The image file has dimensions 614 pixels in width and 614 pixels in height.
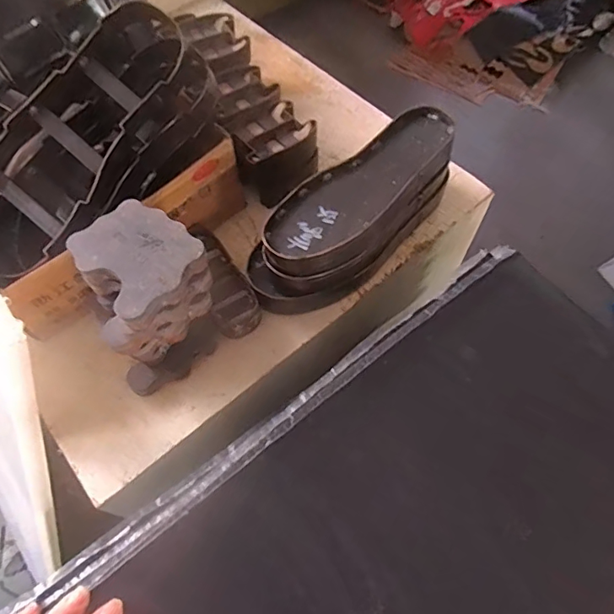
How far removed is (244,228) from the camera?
0.590 metres

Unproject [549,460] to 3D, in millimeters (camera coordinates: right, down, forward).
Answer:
(198, 125, 394)

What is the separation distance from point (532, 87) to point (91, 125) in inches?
69.68

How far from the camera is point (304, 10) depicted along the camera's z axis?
1.992m

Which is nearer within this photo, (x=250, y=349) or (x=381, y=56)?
(x=250, y=349)

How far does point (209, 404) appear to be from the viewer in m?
0.475

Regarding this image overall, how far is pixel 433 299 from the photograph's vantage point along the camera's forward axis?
1.547 feet

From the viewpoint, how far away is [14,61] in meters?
0.459

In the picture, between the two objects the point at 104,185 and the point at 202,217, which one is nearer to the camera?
the point at 104,185

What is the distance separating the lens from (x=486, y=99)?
1817mm

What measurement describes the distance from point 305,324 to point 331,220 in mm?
114

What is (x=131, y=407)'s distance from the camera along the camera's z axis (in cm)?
47.8

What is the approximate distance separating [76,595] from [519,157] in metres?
1.941

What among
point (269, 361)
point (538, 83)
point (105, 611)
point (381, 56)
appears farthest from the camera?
point (381, 56)

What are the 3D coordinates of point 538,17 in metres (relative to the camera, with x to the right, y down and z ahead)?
(0.849, -1.062, 1.764)

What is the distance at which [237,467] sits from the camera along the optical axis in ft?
1.288

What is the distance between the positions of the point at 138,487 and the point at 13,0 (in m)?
0.467

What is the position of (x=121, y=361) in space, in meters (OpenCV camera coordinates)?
(-0.192, 0.056, 0.498)

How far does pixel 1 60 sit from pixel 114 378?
1.037 feet

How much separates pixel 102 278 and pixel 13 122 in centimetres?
18.5

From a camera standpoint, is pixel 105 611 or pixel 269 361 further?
pixel 269 361

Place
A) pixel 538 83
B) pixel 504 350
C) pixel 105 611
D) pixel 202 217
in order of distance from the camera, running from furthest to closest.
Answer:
pixel 538 83 > pixel 202 217 > pixel 504 350 > pixel 105 611

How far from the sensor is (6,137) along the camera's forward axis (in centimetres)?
44.6
